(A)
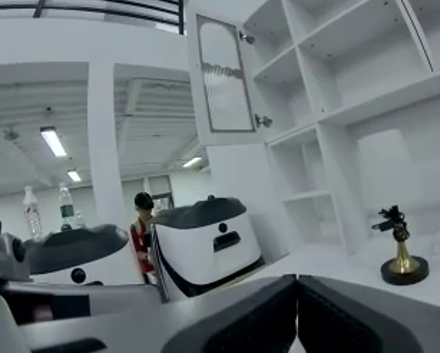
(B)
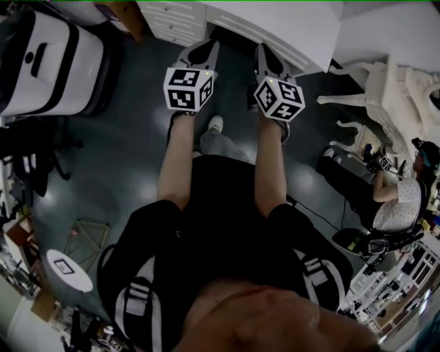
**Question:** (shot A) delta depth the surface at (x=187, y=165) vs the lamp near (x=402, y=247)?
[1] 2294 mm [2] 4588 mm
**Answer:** [2]

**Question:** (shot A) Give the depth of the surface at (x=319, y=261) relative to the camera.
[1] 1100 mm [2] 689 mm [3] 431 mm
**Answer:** [2]

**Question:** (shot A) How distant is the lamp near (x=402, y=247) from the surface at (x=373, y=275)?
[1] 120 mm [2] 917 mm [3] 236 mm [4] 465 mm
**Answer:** [1]

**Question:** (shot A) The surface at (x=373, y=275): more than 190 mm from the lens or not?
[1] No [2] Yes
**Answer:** [2]

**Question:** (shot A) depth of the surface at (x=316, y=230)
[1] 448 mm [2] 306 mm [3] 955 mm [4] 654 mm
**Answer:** [3]

